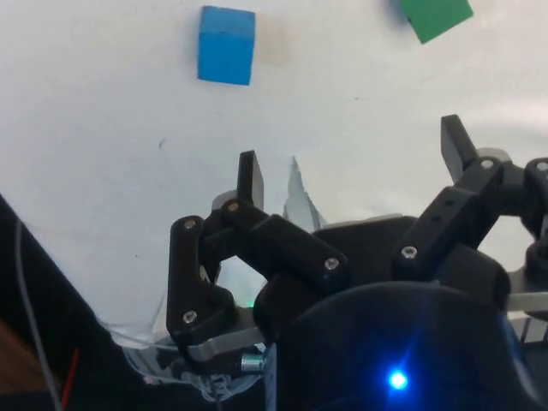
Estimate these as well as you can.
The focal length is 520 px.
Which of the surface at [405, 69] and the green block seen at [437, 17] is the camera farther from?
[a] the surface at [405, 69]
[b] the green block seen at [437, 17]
a
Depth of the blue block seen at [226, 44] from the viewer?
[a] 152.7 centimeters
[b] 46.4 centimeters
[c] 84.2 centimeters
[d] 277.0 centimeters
b
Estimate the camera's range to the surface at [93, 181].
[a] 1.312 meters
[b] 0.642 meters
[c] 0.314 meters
b
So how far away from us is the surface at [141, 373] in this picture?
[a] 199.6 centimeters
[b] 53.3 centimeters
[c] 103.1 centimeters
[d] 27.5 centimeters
c
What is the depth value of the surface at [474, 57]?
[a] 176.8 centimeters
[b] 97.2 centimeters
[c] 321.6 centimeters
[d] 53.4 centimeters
d
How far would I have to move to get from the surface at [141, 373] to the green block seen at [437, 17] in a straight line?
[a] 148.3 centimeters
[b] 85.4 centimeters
b
